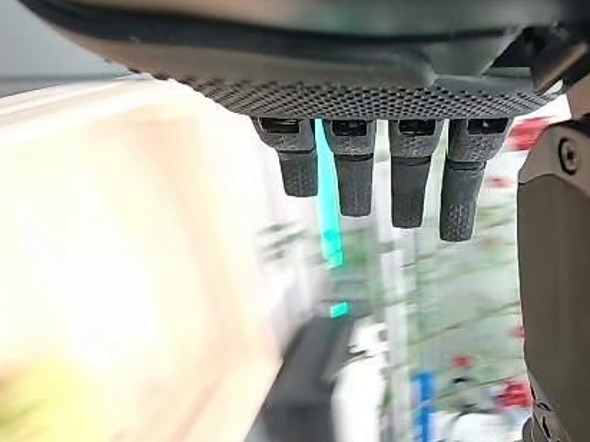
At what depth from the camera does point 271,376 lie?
501 millimetres

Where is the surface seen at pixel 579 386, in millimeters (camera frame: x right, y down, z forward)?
(58, 34, 78)

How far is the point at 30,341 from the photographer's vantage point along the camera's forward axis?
1.331 ft

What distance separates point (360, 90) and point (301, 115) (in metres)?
0.019

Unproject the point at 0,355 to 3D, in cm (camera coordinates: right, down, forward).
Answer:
(-22.7, 10.7, 38.1)

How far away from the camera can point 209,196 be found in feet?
1.567

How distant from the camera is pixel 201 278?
0.523 m

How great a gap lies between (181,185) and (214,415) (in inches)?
9.61

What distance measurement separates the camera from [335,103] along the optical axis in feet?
0.272

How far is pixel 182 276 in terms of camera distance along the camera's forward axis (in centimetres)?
52.7

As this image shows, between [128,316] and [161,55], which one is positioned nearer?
[161,55]

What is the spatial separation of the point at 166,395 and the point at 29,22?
37.9 cm

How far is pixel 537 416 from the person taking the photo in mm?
99

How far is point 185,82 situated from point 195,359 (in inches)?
20.49

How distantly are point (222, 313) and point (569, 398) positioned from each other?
0.485 m

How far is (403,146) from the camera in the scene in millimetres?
117

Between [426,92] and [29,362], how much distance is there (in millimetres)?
431

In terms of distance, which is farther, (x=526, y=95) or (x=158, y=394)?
(x=158, y=394)

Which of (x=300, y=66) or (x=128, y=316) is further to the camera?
(x=128, y=316)

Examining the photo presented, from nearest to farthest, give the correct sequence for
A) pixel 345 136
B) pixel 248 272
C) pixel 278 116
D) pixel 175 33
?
pixel 175 33 < pixel 278 116 < pixel 345 136 < pixel 248 272

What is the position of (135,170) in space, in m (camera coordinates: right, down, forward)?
(-0.156, -0.049, 0.481)

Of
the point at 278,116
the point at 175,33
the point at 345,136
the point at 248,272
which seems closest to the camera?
the point at 175,33

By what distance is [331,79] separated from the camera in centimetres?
6.7
